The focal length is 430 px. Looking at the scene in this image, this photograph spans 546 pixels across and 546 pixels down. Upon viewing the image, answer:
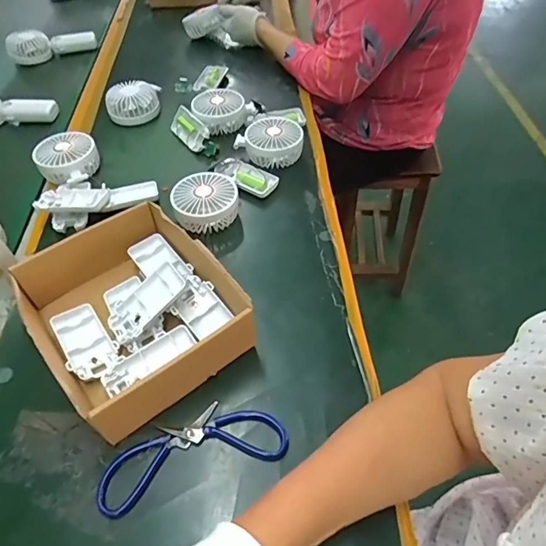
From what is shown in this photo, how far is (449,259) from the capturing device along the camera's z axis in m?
1.355

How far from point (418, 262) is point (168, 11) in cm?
97.5

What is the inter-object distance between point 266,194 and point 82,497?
1.384 feet

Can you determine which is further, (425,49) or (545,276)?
(545,276)

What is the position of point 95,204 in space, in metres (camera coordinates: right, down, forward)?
(-0.235, -0.090, 0.572)

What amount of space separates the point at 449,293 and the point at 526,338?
43.11 inches

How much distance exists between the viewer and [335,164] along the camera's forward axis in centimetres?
97.5

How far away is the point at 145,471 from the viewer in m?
0.391

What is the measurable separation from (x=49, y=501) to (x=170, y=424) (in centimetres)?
11.6

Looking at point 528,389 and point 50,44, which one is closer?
point 528,389

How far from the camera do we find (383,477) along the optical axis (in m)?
0.339

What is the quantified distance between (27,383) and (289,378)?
0.272m

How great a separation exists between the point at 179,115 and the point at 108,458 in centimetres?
53.3

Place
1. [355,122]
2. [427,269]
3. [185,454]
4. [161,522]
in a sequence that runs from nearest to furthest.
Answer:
[161,522]
[185,454]
[355,122]
[427,269]

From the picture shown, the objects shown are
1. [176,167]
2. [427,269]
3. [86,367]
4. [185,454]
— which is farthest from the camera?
[427,269]

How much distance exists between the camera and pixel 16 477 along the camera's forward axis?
1.276 ft

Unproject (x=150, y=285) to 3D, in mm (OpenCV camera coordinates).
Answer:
(-134, 14, 473)

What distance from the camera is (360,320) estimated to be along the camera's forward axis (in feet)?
1.641

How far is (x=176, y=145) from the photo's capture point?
2.308 ft

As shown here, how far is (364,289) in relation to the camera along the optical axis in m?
1.353

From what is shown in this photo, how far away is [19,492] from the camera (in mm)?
381

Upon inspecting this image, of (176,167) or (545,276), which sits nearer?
(176,167)

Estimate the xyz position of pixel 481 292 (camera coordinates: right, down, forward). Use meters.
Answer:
(0.637, 0.059, 1.320)
